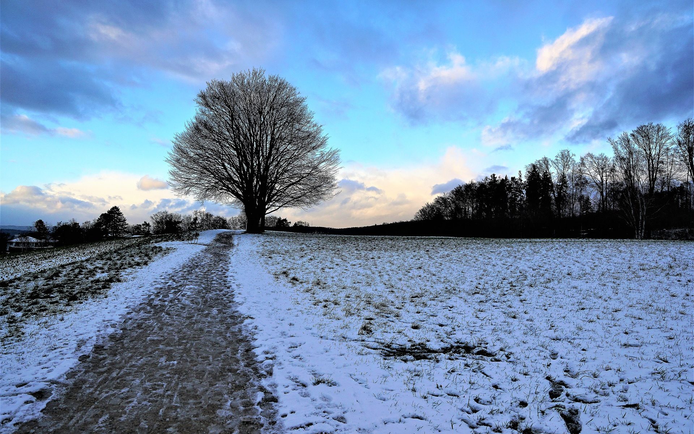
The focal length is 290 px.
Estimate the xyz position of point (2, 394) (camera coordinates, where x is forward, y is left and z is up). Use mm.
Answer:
(3875, 4572, -2347)

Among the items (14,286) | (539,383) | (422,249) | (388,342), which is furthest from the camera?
(422,249)

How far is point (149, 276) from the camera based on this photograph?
1119 cm

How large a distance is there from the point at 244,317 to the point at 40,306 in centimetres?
518

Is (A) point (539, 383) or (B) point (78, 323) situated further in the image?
(B) point (78, 323)

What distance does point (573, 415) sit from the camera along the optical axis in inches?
154

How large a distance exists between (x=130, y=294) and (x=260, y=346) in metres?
5.62

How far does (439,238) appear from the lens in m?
26.3

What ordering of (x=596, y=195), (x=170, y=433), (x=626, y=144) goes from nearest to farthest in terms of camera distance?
(x=170, y=433) → (x=626, y=144) → (x=596, y=195)

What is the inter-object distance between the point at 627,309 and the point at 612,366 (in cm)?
400

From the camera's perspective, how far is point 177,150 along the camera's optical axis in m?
24.8

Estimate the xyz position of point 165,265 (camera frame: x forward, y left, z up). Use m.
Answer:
(13.25, 8.26, -2.21)

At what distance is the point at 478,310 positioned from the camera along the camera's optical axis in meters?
8.51

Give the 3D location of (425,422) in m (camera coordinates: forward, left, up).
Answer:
(3.72, -1.00, -2.62)

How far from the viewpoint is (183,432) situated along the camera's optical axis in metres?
3.35

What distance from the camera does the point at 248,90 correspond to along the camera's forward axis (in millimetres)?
25797

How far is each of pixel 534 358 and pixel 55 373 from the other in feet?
26.7

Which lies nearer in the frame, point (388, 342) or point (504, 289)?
point (388, 342)

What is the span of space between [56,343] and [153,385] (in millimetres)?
2833

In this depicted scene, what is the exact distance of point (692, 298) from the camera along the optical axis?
8.30 meters

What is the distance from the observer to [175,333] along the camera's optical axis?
20.7 feet

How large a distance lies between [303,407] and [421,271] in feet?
33.5

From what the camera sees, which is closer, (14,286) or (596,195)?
(14,286)
